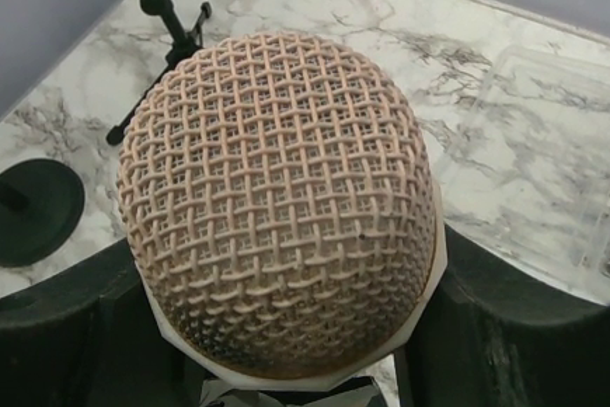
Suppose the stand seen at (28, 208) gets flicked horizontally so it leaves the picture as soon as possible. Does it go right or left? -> left
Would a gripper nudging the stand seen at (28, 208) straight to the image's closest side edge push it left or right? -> left
